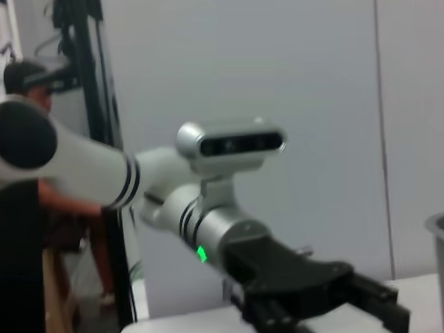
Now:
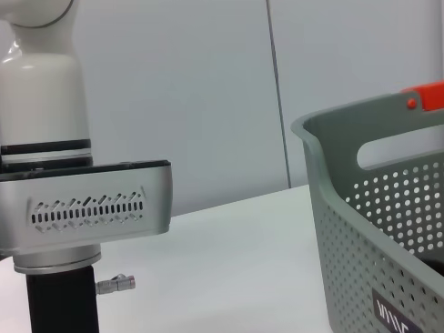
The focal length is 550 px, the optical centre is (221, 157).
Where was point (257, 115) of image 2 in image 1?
[364, 206]
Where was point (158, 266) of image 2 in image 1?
out of view
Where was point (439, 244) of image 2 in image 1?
out of view
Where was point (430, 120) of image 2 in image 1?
out of view
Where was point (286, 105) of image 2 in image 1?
[392, 199]
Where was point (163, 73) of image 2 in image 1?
[280, 164]
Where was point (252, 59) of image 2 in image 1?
[362, 156]
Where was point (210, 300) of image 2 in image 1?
out of view
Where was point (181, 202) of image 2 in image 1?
hidden
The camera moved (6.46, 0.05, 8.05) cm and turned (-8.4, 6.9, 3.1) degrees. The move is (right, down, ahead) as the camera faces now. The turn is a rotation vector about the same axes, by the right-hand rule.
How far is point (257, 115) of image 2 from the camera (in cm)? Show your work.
Same point in image 1: (364, 206)
Lens distortion: small
Without the rotation = (364, 206) rotated by (8.4, -6.9, -3.1) degrees = (295, 119)
Disparity in x = 295 - 257 = 38 px
Pixels from centre = 295 - 221 = 74 px
Depth = (focal length × move right - pixels from centre × move ahead) / disparity = (550 × 6.46 - 74 × 8.05) / 38 = (3553 - 595.7) / 38 = 2957.3 / 38 = 77.8 cm
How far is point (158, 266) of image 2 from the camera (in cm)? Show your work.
Same point in image 1: out of view, so can't triangulate
Depth by eye ≈ 65.7 cm
